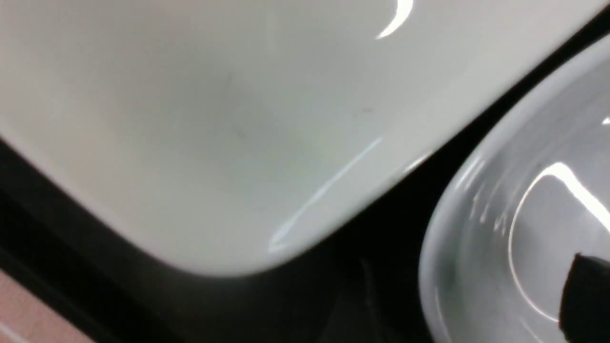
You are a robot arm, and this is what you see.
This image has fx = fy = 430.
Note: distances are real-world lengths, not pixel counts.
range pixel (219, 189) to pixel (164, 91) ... 3 centimeters
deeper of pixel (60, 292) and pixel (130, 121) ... pixel (60, 292)
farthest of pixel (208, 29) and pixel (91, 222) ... pixel (91, 222)
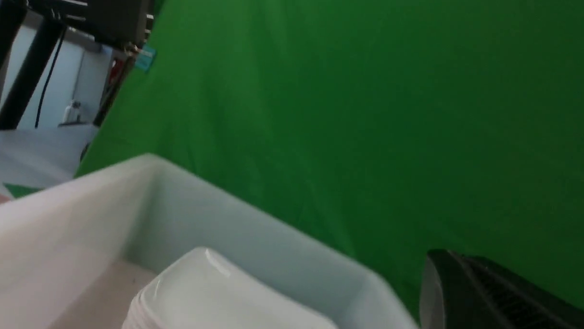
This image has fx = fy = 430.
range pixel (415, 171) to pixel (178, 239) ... 37 centimeters
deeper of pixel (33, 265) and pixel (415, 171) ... pixel (415, 171)
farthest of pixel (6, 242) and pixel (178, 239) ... pixel (178, 239)
